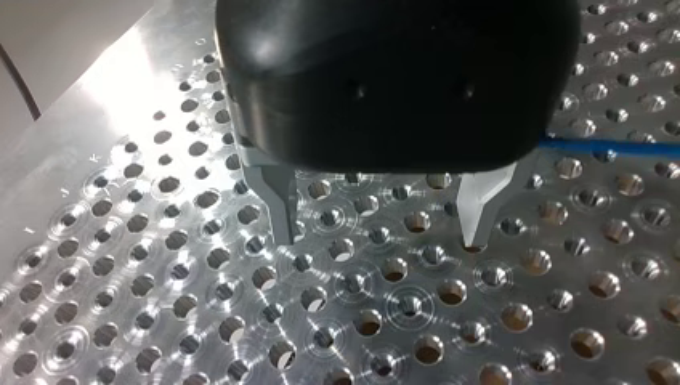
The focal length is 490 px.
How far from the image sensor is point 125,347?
164mm

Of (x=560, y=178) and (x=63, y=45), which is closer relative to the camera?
(x=560, y=178)

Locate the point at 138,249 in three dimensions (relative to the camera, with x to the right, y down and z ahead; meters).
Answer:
(-0.079, 0.016, 0.186)

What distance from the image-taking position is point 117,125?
0.741 ft

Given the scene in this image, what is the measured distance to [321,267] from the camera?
169mm

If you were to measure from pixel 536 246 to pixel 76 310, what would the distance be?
0.161 m

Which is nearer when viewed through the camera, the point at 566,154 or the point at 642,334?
the point at 642,334

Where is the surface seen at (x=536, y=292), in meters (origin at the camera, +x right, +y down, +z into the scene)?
(0.059, 0.026, 0.151)

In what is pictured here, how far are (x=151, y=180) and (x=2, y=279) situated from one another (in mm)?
67

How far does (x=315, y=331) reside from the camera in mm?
156

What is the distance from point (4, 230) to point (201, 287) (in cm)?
9.7

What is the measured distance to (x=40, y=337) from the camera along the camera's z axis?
172 mm

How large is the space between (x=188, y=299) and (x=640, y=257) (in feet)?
0.488

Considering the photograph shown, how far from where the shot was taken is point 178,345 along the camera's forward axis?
0.530ft

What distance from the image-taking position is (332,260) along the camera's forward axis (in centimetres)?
16.9

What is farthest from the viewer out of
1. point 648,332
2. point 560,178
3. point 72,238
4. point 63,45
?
point 63,45

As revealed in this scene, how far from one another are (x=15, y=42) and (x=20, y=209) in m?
0.155

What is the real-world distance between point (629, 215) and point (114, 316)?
17.8 cm

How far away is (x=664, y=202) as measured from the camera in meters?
0.161

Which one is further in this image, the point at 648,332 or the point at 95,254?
the point at 95,254

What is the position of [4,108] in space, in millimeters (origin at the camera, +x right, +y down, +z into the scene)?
(-196, -57, 279)

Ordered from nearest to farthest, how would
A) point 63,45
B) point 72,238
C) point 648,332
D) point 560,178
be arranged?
point 648,332, point 560,178, point 72,238, point 63,45

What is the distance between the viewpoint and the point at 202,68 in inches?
9.40
